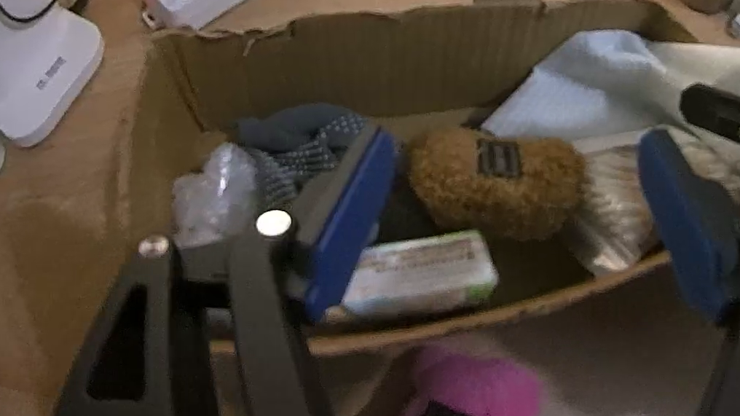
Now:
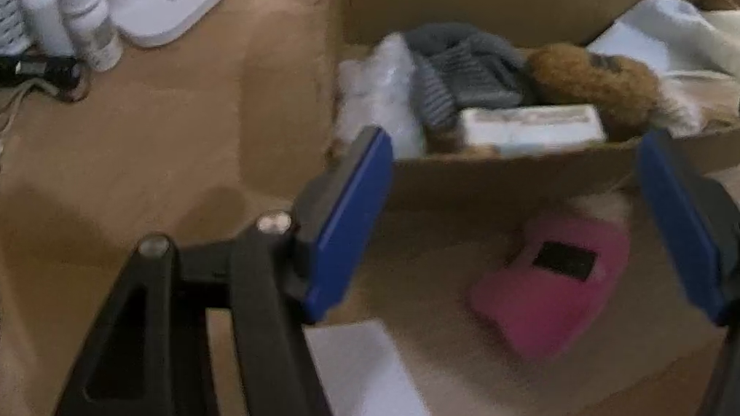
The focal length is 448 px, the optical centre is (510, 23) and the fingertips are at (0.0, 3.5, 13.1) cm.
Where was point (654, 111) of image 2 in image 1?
[572, 220]
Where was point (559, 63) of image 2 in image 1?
[435, 170]
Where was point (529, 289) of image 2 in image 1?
out of view
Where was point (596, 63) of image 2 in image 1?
[487, 163]
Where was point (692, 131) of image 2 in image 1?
[624, 252]
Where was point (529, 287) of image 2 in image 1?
out of view
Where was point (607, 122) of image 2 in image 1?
[500, 253]
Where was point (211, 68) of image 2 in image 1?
[82, 167]
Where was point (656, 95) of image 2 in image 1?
[578, 194]
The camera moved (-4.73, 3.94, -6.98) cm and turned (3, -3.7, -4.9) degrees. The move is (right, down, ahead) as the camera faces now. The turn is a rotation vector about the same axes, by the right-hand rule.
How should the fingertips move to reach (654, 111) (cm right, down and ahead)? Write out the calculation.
Match in image 1: (572, 220)
Lens distortion: large, but it mostly cancels out here
Corrected for the turn = (572, 220) rotated by (-3, 3.7, 4.9) degrees = (585, 257)
Disparity in y = 257 - 111 = 146 px
Pixels from centre = 257 - 23 = 234 px
Depth = (focal length * move down - pixels from centre * move ahead) / disparity = (448 * 3.94 - 234 * (-6.98)) / 146 = (1765.12 - (-1633.32)) / 146 = 3398.44 / 146 = 23.3 cm
Right of the camera: about 7.9 cm
Down from the camera: about 4.8 cm
From the fingertips = (right, down, depth) - fingertips = (7.9, 4.8, 23.3) - (0.0, 3.5, 13.1) = (7.9, 1.3, 10.2) cm
Is that point where the fingertips would close? no
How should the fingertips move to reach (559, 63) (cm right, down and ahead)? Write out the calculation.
Match in image 1: (435, 170)
Lens distortion: small
Corrected for the turn = (435, 170) rotated by (-3, 3.7, 4.9) degrees = (450, 189)
Disparity in y = 189 - 63 = 126 px
Pixels from centre = 189 - 23 = 166 px
Depth = (focal length * move down - pixels from centre * move ahead) / disparity = (448 * 3.94 - 166 * (-6.98)) / 126 = (1765.12 - (-1158.68)) / 126 = 2923.8 / 126 = 23.2 cm
Right of the camera = (x - centre x) * depth / focal length = (559 - 510) * 23.2 / 448 = 2.5 cm
Down from the camera = (y - centre y) * depth / focal length = (63 - 23) * 23.2 / 448 = 2.1 cm
From the fingertips = (right, down, depth) - fingertips = (2.5, 2.1, 23.2) - (0.0, 3.5, 13.1) = (2.5, -1.4, 10.1) cm
Is that point where the fingertips would close? no
